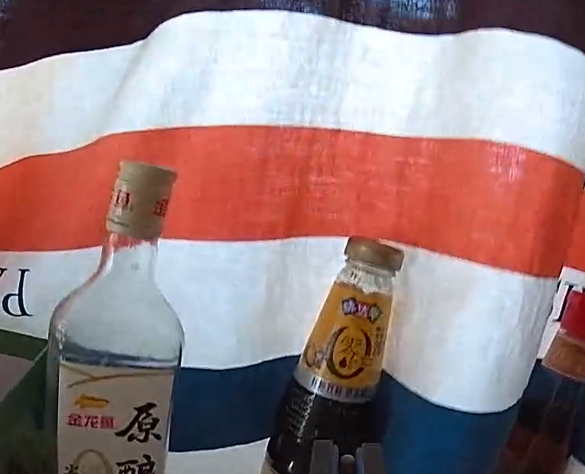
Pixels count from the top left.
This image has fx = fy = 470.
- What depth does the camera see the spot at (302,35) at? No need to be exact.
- 24 cm.
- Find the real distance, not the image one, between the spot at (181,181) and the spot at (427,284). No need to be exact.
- 15 cm.
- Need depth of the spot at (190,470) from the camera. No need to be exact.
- 29 cm.
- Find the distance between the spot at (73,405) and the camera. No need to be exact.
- 20 cm.
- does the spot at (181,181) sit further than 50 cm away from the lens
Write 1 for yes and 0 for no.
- 0
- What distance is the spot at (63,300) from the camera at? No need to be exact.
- 22 cm.
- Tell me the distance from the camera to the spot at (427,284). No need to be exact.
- 25 cm.
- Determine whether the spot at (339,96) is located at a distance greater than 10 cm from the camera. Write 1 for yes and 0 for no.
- 1
